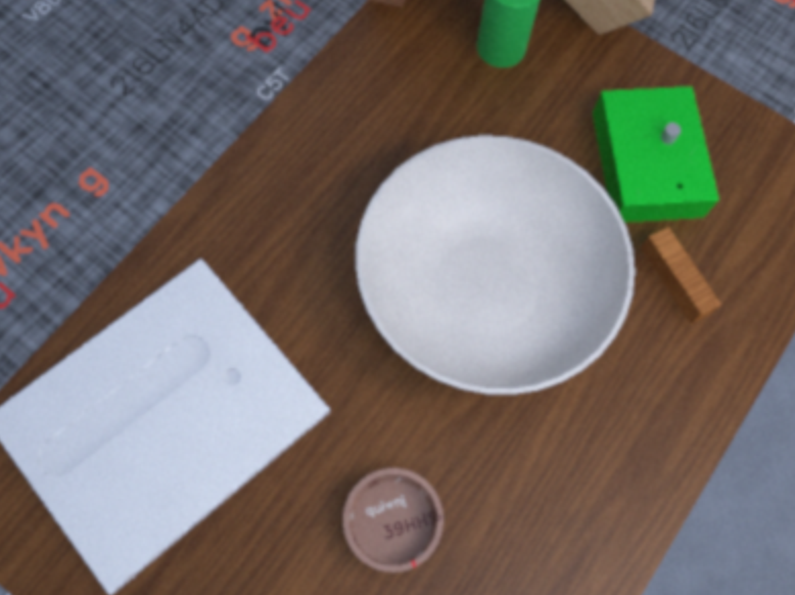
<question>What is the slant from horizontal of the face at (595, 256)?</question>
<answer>53°.</answer>
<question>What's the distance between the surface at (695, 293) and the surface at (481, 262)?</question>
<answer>6 inches.</answer>
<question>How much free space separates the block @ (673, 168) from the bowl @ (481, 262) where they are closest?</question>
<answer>1 inch.</answer>
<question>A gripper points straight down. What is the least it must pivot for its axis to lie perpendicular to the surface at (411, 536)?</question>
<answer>0°.</answer>
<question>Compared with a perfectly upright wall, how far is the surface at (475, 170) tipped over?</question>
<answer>34°.</answer>
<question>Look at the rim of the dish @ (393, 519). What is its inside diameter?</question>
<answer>2 inches.</answer>
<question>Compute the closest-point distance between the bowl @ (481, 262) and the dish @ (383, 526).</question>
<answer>2 inches.</answer>
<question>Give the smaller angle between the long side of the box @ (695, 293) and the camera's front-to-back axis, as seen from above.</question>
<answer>31°.</answer>
